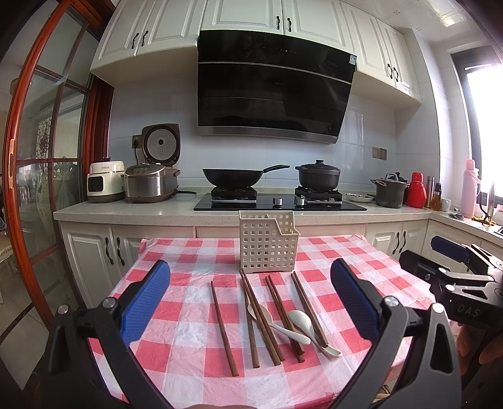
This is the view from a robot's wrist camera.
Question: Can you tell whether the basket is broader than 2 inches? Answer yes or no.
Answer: yes

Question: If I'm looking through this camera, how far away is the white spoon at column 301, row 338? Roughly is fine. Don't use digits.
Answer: nine inches

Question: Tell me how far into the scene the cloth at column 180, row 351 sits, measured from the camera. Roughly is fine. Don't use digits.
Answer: nine inches

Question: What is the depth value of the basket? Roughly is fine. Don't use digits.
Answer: eighteen inches

